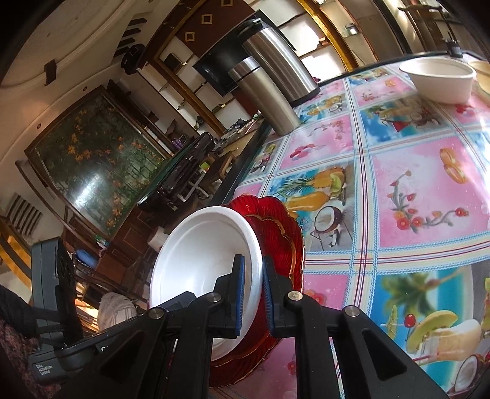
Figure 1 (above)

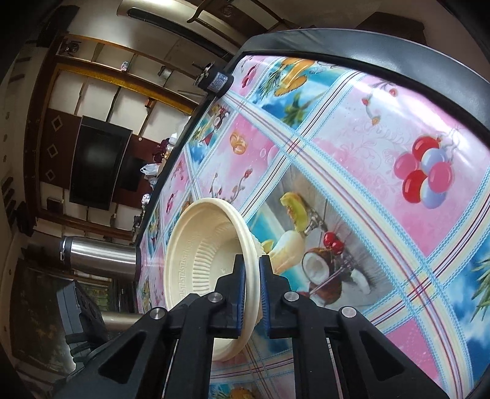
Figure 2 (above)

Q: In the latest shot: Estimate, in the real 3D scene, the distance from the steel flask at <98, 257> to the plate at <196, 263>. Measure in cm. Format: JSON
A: {"answer_cm": 49.2}
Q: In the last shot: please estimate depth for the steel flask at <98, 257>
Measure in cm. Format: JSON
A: {"answer_cm": 43.8}
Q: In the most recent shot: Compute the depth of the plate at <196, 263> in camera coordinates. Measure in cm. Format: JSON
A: {"answer_cm": 19.4}
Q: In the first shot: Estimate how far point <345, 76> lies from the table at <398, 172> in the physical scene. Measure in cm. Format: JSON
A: {"answer_cm": 49.8}
